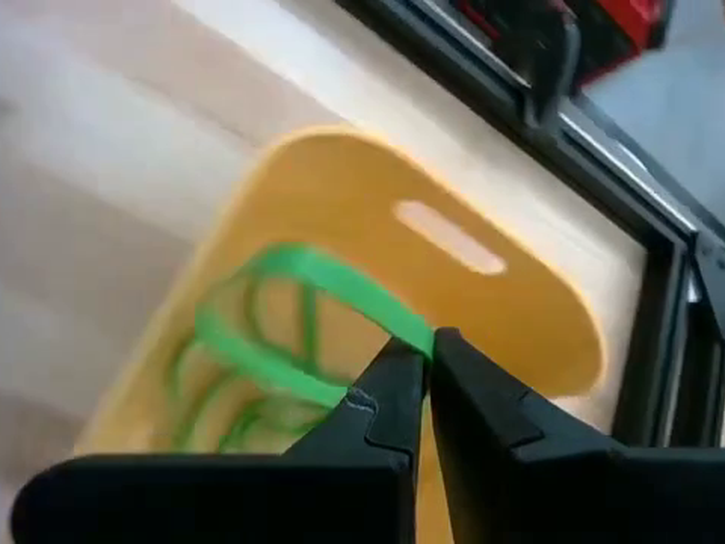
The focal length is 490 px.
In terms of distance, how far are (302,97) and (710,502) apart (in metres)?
0.221

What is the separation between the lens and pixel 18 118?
0.178m

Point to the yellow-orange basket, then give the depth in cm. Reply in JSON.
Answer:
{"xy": [509, 309], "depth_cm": 18.9}

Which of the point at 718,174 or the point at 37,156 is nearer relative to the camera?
the point at 37,156

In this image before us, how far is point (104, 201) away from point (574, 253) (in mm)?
246

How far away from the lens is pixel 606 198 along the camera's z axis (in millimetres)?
292

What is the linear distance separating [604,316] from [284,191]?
0.224m

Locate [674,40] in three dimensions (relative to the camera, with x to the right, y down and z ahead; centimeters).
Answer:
(126.2, -93.8, 190.2)

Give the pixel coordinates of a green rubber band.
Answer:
[301, 309]

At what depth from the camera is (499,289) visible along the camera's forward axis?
18.5 cm

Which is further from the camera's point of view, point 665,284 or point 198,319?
point 665,284

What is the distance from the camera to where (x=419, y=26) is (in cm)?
24.1

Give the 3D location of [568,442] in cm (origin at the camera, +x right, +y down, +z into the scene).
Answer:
(2.6, 2.1, 6.0)

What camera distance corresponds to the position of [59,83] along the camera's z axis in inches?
7.27

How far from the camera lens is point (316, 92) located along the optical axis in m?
0.230

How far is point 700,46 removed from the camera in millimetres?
1982

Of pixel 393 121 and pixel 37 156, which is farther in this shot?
pixel 393 121

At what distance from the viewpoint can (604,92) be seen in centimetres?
165.2

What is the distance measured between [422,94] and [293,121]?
75 millimetres
